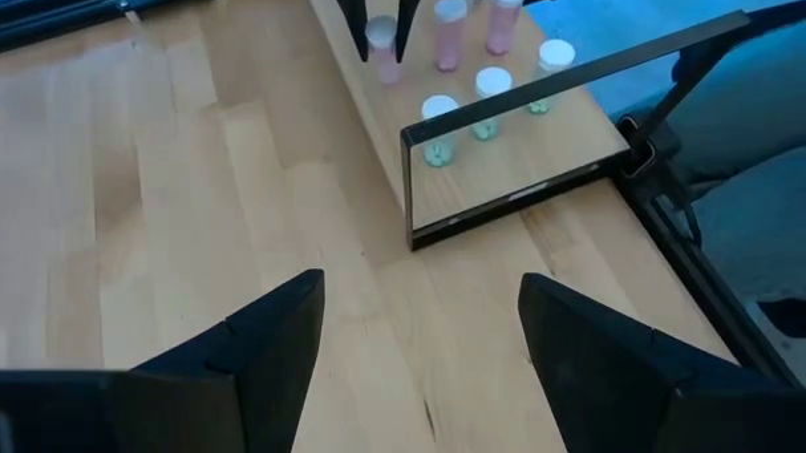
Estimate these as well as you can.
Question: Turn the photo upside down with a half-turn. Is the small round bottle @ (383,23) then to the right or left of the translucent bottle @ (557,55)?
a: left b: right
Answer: b: right

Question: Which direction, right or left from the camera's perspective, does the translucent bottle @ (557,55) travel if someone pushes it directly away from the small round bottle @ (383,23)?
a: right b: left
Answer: a: right

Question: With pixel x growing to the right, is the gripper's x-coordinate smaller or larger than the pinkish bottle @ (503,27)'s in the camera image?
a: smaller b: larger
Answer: a: smaller

